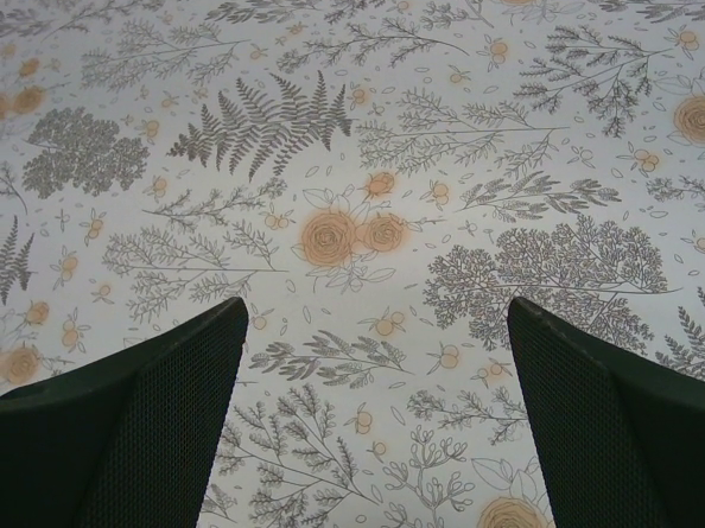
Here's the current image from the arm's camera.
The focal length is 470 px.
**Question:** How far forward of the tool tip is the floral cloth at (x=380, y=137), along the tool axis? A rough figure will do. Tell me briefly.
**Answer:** 22 cm from the fingertips.

